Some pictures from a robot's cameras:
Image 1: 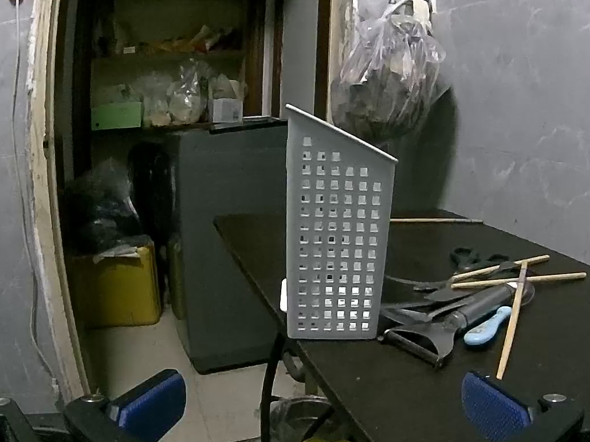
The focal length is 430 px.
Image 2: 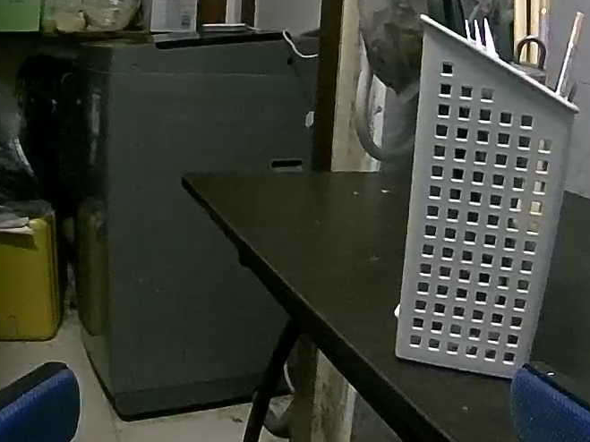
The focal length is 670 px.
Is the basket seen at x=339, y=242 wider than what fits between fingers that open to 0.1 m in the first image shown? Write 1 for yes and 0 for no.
0
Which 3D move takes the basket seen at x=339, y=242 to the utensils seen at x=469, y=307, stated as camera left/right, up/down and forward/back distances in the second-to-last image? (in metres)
0.118 m to the right; 0.054 m down; 0.053 m forward.
